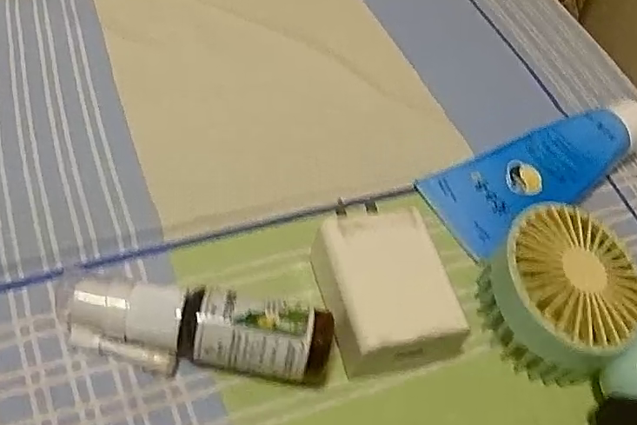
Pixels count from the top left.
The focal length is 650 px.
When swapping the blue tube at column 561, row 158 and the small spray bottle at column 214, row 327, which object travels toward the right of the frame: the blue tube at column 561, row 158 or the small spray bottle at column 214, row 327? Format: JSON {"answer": "the small spray bottle"}
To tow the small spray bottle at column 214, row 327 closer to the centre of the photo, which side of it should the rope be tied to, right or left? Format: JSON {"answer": "right"}
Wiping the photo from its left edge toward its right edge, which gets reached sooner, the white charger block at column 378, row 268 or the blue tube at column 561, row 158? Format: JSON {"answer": "the white charger block"}
